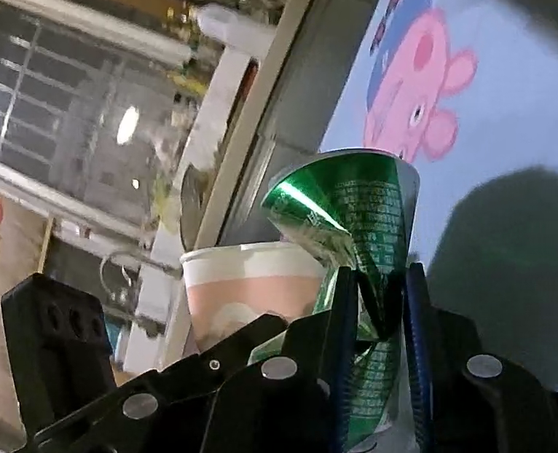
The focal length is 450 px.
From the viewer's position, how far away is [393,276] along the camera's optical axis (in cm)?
11.9

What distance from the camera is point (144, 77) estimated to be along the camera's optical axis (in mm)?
1550

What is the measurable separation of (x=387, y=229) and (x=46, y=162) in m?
1.827

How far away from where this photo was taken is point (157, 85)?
1.540 meters

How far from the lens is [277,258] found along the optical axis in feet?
0.688

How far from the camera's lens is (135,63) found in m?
1.551

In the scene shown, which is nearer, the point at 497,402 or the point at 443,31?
the point at 497,402

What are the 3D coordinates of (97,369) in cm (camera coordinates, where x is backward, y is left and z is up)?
(-24.5, 11.2, -8.6)

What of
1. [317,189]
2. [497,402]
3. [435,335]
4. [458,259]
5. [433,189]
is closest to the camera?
[497,402]

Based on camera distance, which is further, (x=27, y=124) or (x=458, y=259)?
(x=27, y=124)

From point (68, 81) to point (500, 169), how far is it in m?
1.803

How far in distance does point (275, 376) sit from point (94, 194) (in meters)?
1.718

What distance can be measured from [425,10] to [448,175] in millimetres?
165

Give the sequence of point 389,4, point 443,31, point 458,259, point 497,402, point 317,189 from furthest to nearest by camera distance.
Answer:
1. point 389,4
2. point 443,31
3. point 458,259
4. point 317,189
5. point 497,402

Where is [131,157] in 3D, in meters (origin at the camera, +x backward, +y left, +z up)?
(-1.596, 0.555, 0.238)

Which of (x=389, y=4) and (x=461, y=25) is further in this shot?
(x=389, y=4)

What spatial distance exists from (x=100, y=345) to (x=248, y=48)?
3.220 feet

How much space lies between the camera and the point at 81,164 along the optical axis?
1.636 meters

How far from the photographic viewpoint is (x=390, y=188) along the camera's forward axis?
0.128 meters

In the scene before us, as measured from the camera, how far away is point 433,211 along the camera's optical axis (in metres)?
0.211

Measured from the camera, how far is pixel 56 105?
161.8 cm

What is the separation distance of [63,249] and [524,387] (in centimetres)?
174.9

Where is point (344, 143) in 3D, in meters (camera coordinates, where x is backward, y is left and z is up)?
(-0.422, -0.062, 0.079)
